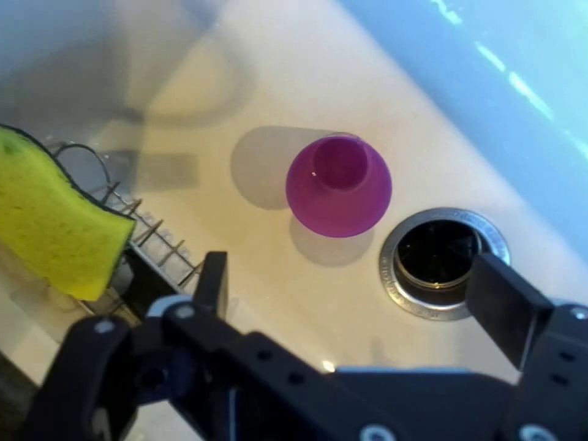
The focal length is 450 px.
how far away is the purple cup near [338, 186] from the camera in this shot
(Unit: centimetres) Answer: Maybe 41.4 centimetres.
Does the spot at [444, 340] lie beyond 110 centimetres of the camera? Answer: no
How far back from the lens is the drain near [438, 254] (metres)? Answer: 0.434 metres or so.
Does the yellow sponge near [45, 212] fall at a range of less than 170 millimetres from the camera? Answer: no
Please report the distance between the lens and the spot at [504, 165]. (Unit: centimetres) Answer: Looks like 38.8 centimetres.
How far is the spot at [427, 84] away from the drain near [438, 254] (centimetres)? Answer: Roughly 15.7 centimetres in a straight line.
